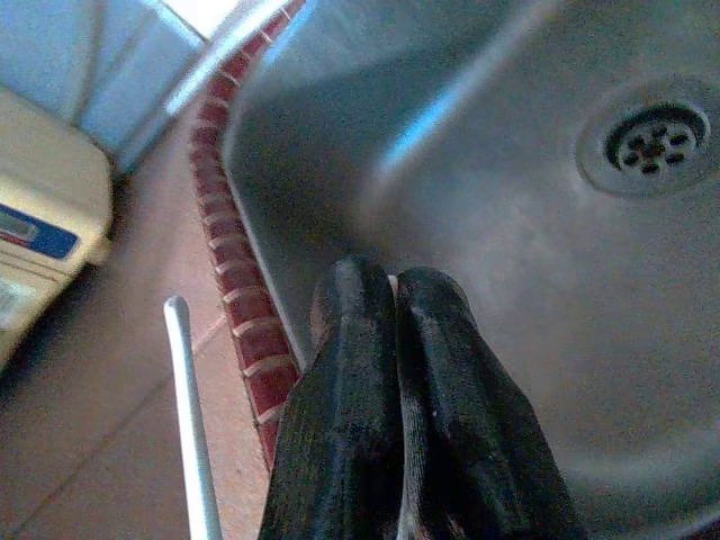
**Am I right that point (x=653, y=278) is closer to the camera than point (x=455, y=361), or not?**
no

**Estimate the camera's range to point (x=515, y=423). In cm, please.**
6

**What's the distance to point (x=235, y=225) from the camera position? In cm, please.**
22

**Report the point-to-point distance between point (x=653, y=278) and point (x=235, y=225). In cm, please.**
22

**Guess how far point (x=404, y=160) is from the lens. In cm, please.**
35

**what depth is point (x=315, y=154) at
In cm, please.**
32

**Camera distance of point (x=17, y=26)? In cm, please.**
30

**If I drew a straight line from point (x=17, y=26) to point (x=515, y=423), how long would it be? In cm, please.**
39

